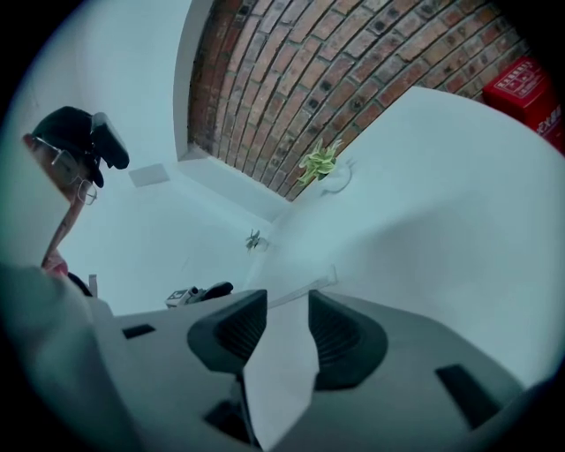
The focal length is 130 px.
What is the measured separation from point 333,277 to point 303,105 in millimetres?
559

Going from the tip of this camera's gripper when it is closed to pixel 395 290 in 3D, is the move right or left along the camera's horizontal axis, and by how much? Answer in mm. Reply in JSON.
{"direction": "right", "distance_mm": 96}

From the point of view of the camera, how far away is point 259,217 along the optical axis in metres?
0.71

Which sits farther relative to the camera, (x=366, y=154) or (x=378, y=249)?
(x=366, y=154)

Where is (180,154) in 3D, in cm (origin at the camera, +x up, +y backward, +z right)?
(39.4, -57.9, -60.5)

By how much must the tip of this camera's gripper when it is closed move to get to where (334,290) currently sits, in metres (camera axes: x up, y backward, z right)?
(-0.026, -0.039, 0.062)

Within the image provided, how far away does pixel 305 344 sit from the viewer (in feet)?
0.43

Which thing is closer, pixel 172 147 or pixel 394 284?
pixel 394 284

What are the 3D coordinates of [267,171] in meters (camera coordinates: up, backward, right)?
(0.289, -0.691, -0.113)

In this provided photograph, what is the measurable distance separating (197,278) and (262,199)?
0.56 meters

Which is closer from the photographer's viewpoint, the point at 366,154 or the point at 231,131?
the point at 366,154

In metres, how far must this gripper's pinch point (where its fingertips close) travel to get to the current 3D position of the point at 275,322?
0.17

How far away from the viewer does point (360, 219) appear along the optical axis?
0.16 meters

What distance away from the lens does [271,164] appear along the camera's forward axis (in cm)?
64.8

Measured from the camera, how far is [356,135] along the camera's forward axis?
421mm

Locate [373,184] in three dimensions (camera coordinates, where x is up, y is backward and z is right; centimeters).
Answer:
(5.8, -16.6, 12.3)

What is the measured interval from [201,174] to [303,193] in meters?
0.58

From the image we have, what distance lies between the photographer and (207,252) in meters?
0.64

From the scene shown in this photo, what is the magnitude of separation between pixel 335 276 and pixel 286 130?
22.50 inches

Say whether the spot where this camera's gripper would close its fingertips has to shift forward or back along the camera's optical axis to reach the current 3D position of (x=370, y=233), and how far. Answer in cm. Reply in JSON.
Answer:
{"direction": "forward", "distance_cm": 3.3}

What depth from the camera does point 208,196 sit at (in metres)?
0.68

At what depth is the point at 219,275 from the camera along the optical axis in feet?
2.04

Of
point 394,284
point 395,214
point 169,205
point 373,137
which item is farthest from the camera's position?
point 169,205

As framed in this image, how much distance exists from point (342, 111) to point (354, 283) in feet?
1.77

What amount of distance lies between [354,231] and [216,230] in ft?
2.40

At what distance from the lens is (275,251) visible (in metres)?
0.42

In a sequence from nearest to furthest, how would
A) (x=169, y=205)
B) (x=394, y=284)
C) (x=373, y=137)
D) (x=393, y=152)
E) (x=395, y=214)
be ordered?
(x=394, y=284) < (x=395, y=214) < (x=393, y=152) < (x=373, y=137) < (x=169, y=205)
